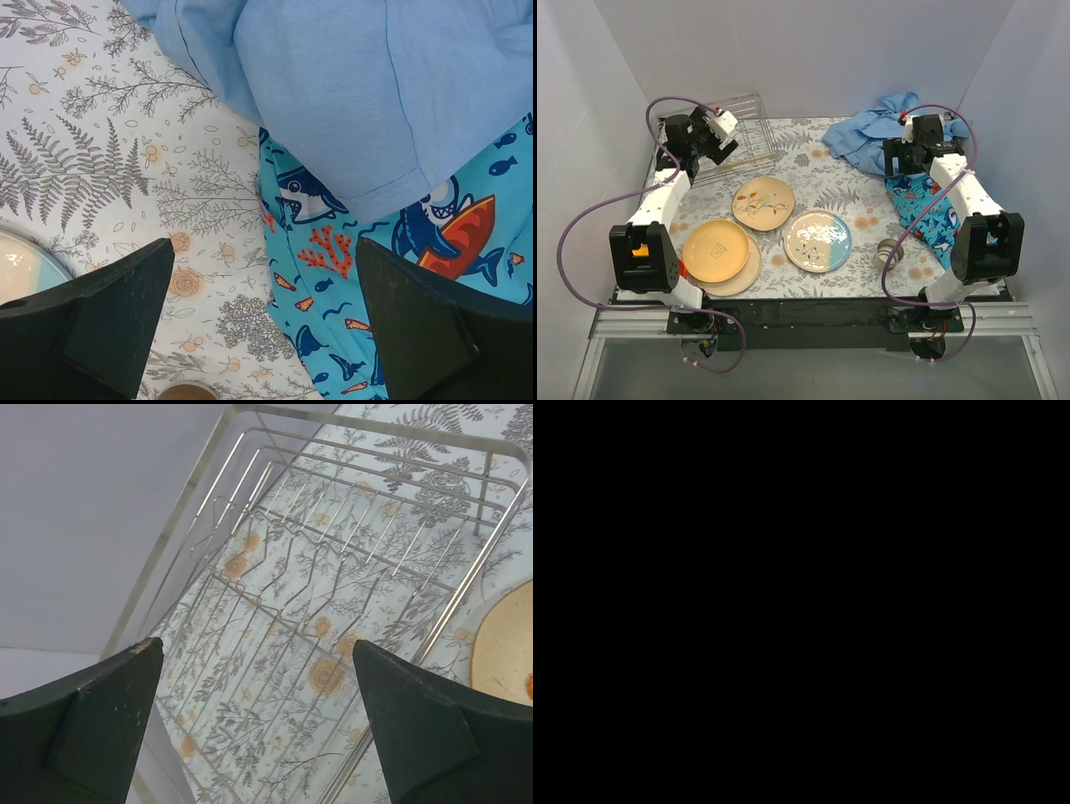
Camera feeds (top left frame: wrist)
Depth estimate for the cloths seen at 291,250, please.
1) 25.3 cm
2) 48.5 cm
1

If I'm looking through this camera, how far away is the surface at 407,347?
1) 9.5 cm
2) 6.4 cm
1

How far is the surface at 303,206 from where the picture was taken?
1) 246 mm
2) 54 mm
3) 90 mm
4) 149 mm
1

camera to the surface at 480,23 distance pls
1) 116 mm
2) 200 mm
2

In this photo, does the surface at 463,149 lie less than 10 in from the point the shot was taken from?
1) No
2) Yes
2

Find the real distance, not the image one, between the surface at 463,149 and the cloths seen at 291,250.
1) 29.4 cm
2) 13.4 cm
2

